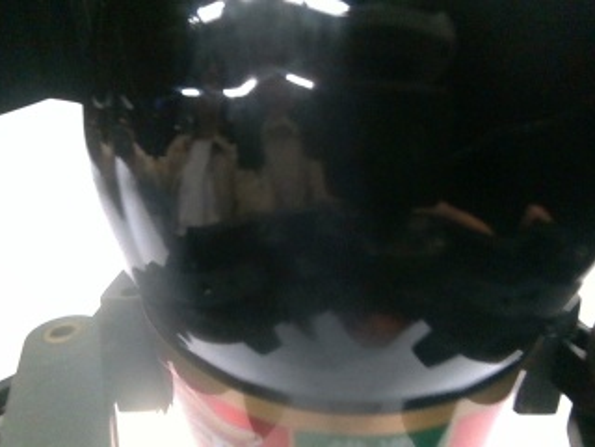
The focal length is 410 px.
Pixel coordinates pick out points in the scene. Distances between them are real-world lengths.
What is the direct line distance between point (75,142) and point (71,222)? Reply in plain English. 201 millimetres
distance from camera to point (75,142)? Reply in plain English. I'd estimate 489 millimetres.
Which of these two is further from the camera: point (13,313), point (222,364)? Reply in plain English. It's point (13,313).
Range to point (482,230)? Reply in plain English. About 47 millimetres.
